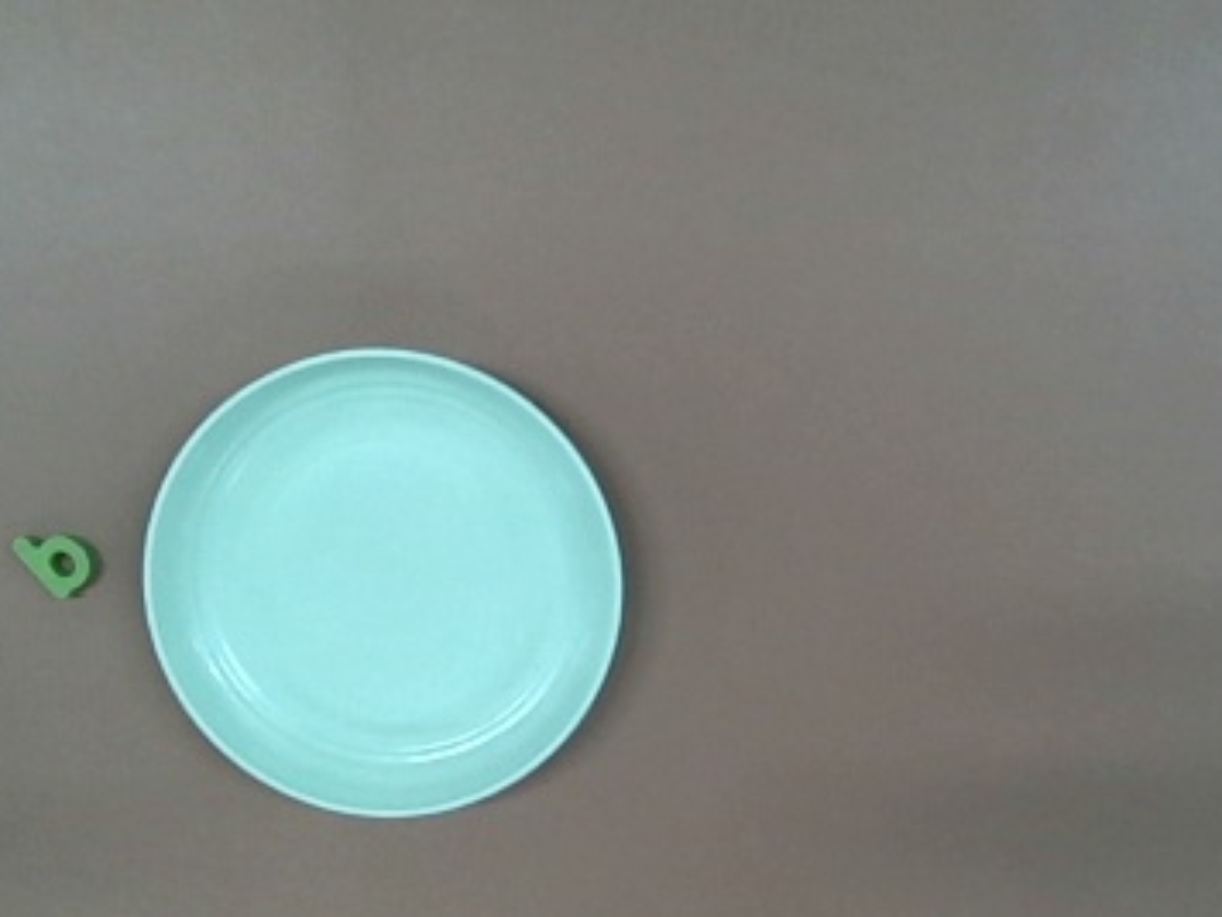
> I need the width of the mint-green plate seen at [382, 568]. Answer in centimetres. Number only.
20
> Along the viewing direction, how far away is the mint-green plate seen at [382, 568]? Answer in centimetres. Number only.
57
